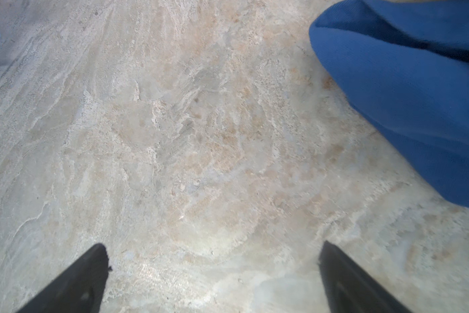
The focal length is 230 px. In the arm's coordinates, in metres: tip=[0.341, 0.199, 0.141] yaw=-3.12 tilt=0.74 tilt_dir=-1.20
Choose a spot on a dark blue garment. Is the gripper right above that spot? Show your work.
Dark blue garment: at (442, 69)
Where the gripper would land: (254, 214)
Gap right in the image ≈ 0.124 m
Gap up in the image ≈ 0.089 m
Image right, in the arm's axes = (cos(yaw), sin(yaw)) = (cos(-3.12), sin(-3.12)) = (-1.000, -0.022)
Image up, in the arm's axes = (-sin(yaw), cos(yaw)) = (0.022, -1.000)
Move = gap right × image right + gap up × image up = 0.124 × (-1.000, -0.022) + 0.089 × (0.022, -1.000) = (-0.122, -0.092) m
New position = tip + move = (0.341, 0.199) + (-0.122, -0.092) = (0.219, 0.107) m
Distance to move = √((-0.122)² + (-0.092)²) = 0.153 m
Lined up (within 0.02 m)? 0.153 ≥ 0.02, so no
